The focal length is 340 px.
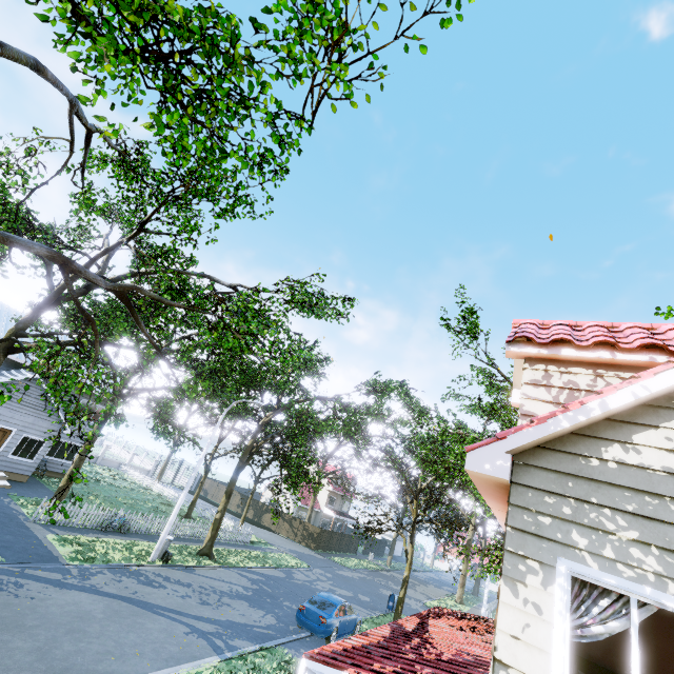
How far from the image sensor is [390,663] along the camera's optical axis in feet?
14.2

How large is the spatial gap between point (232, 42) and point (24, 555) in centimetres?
1757

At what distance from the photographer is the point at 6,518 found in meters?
14.7

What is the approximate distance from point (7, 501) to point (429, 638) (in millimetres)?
20612

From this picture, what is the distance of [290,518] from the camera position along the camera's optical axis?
128 ft

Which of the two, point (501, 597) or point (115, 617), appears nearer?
point (501, 597)

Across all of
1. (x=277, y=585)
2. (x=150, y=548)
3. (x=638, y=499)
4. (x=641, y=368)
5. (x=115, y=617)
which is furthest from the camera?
(x=277, y=585)

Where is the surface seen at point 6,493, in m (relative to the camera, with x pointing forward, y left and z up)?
(17.42, 17.07, -8.08)

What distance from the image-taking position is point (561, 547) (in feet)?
12.1

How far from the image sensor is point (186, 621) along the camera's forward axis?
1209 centimetres

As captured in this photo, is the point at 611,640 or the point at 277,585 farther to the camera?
the point at 277,585

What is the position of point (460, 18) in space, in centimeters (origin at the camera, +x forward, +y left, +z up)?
(447, -164, 423)

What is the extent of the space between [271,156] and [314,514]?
4817cm

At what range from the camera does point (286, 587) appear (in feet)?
66.6

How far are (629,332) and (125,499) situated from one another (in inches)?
1230

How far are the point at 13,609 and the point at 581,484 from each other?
46.7 feet

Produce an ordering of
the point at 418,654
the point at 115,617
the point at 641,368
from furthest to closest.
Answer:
the point at 115,617
the point at 418,654
the point at 641,368

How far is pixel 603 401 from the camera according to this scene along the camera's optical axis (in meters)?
3.96

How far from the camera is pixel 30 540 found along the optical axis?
1354 centimetres

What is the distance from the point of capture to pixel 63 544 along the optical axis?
14.4 meters

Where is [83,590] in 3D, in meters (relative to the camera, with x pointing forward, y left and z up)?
(11.62, 8.73, -8.73)

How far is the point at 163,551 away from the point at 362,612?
42.1ft
